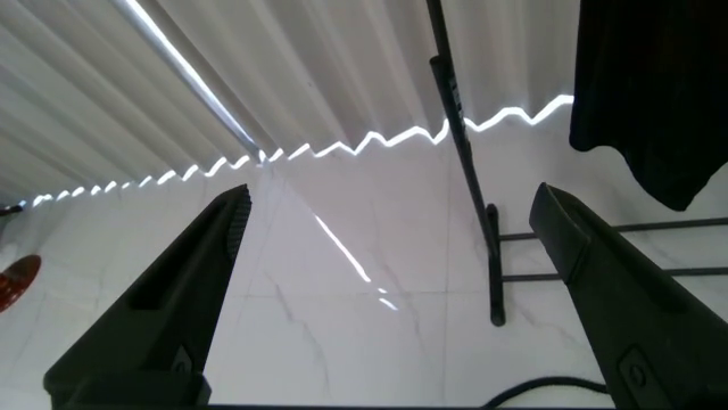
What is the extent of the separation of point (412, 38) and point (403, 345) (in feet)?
3.159

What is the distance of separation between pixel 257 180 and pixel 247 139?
0.198 meters

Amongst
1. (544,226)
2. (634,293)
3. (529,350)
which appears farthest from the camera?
(529,350)

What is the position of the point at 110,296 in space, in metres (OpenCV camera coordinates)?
(-1.145, 0.401, 1.662)

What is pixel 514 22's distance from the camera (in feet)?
3.613

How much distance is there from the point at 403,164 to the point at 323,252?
475 mm

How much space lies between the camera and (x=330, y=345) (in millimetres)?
1203

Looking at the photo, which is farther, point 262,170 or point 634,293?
point 262,170

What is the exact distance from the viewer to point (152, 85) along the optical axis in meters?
1.443

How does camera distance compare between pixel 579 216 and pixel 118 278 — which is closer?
pixel 579 216

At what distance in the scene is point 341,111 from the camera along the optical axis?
4.904ft

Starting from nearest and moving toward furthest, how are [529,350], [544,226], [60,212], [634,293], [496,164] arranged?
[634,293]
[544,226]
[529,350]
[496,164]
[60,212]

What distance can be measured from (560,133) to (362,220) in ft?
2.585

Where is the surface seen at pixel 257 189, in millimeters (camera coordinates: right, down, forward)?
(-493, -87, 1735)

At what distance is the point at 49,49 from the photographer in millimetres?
1321

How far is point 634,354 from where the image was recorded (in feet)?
0.448

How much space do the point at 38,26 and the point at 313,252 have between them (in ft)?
4.031

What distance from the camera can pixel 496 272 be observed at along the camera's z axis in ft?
3.694

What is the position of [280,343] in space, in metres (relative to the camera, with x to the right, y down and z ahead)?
(-0.283, 0.464, 1.268)

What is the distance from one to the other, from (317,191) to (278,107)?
0.384 metres

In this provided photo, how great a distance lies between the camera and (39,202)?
2258 millimetres

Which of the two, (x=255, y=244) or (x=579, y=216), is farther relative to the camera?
(x=255, y=244)

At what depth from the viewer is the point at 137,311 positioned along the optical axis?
13.5 centimetres
